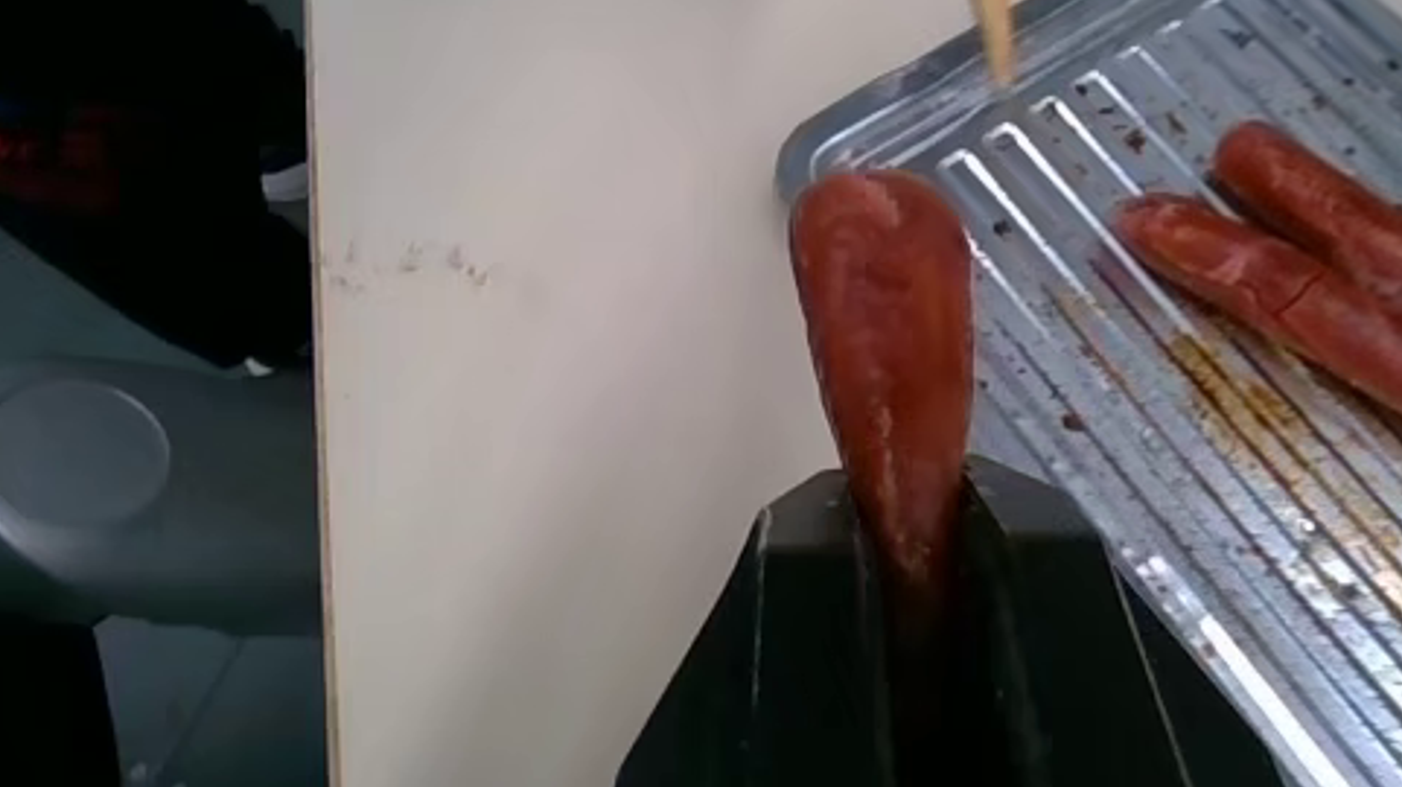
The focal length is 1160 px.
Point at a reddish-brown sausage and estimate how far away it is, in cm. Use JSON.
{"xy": [875, 240], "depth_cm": 9.4}
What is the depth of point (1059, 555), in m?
0.071
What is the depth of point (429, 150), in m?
0.266
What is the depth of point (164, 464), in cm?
38.9
